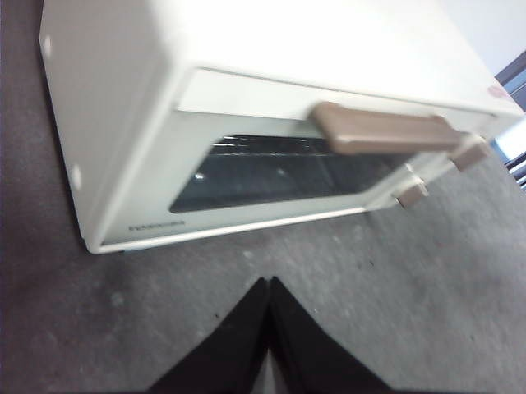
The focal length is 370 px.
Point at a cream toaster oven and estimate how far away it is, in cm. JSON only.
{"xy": [212, 118], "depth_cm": 17.4}
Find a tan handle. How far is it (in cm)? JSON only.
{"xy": [353, 131], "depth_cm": 19.2}
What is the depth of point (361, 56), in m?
0.213
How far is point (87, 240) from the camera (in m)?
0.247
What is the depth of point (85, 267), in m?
0.276
